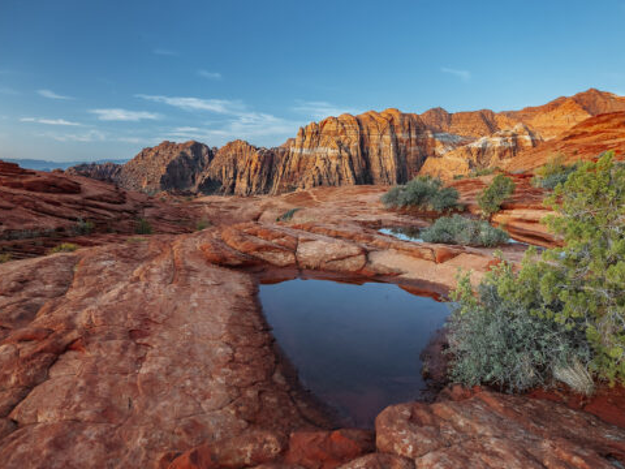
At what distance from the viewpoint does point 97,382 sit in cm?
403

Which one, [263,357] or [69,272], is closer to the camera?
[263,357]

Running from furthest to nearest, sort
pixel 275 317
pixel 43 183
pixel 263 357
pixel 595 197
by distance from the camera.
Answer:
pixel 43 183 > pixel 275 317 > pixel 263 357 > pixel 595 197

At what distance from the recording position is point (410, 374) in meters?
5.02

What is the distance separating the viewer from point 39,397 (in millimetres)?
3781

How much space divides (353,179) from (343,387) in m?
72.4

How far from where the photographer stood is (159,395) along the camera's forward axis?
3.92 meters

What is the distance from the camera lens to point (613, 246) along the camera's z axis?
11.3 ft

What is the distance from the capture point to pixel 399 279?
8978mm

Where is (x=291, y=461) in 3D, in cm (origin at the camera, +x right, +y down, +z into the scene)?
(-18, 210, 280)

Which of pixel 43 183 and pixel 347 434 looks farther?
pixel 43 183

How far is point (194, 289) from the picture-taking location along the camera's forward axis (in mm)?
7199

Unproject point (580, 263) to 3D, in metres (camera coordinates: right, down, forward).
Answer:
(3.67, 0.40, 3.81)

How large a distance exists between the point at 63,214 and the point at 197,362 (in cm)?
1723

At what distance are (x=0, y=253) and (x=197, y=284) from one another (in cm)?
738

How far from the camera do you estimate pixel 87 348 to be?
15.4 feet

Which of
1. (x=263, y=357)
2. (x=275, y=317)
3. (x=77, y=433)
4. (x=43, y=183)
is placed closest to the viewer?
(x=77, y=433)

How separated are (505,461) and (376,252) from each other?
7850mm

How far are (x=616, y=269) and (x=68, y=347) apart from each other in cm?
740

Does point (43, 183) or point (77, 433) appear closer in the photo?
point (77, 433)

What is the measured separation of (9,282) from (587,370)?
10.4 m

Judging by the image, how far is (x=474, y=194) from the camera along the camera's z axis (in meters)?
25.5

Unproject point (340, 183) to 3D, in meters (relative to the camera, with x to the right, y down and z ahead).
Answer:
(7.42, -12.84, 74.64)
